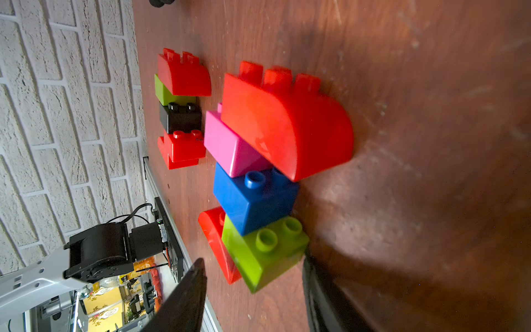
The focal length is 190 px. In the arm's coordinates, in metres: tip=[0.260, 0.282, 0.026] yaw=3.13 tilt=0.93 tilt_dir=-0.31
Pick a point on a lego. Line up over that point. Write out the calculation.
Lego: pixel (264, 253)
Going straight down, the gripper lands at: (257, 269)
Offset right in the image ≈ 0.010 m
Offset up in the image ≈ 0.017 m
Image right, in the arm's axes = (cos(yaw), sin(yaw)) = (cos(3.13), sin(3.13)) = (-1.000, 0.012)
Image up, in the arm's axes = (-sin(yaw), cos(yaw)) = (-0.012, -1.000)
Move = offset right * image right + offset up * image up = 0.010 * (-1.000, 0.012) + 0.017 * (-0.012, -1.000) = (-0.010, -0.017) m
New position = tip + move = (0.260, 0.282) + (-0.010, -0.017) = (0.250, 0.265) m
Length of the move = sqrt((-0.010)^2 + (-0.017)^2) = 0.01972 m
Lined up before the move (within 0.02 m)? 0.01972 < 0.02, so yes
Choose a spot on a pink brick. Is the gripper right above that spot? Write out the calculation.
Pink brick: pixel (235, 155)
Going straight down, the gripper lands at: (257, 269)
Offset right in the image ≈ -0.007 m
Offset up in the image ≈ 0.055 m
Image right, in the arm's axes = (cos(yaw), sin(yaw)) = (cos(3.13), sin(3.13)) = (-1.000, 0.012)
Image up, in the arm's axes = (-sin(yaw), cos(yaw)) = (-0.012, -1.000)
Move = offset right * image right + offset up * image up = -0.007 * (-1.000, 0.012) + 0.055 * (-0.012, -1.000) = (0.006, -0.055) m
New position = tip + move = (0.260, 0.282) + (0.006, -0.055) = (0.266, 0.227) m
Length of the move = sqrt(0.006^2 + (-0.055)^2) = 0.055 m
Lined up (within 0.02 m)? 0.055 >= 0.02, so no
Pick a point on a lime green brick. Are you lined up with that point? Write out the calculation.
Lime green brick: pixel (161, 88)
Going straight down, the gripper lands at: (257, 269)
Offset right in the image ≈ -0.127 m
Offset up in the image ≈ 0.094 m
Image right, in the arm's axes = (cos(yaw), sin(yaw)) = (cos(3.13), sin(3.13)) = (-1.000, 0.012)
Image up, in the arm's axes = (-sin(yaw), cos(yaw)) = (-0.012, -1.000)
Move = offset right * image right + offset up * image up = -0.127 * (-1.000, 0.012) + 0.094 * (-0.012, -1.000) = (0.126, -0.096) m
New position = tip + move = (0.260, 0.282) + (0.126, -0.096) = (0.386, 0.186) m
Length of the move = sqrt(0.126^2 + (-0.096)^2) = 0.158 m
Lined up (within 0.02 m)? 0.158 >= 0.02, so no
